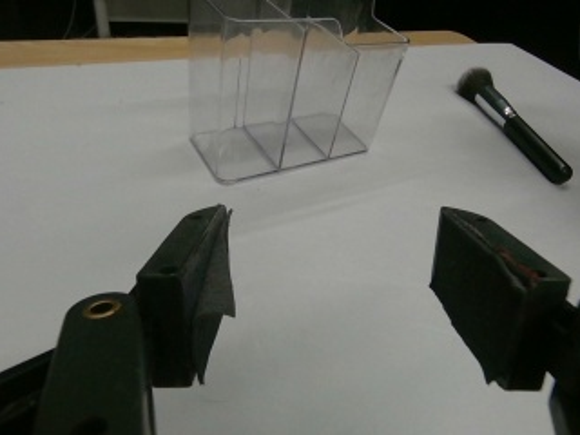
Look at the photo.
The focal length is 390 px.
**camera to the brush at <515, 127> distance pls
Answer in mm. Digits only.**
352

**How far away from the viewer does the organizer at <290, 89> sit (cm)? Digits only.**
22.3

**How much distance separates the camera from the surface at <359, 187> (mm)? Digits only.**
273

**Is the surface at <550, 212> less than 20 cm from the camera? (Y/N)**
N.

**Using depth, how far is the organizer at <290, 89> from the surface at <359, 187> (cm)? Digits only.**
8.7

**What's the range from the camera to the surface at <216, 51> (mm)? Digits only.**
197

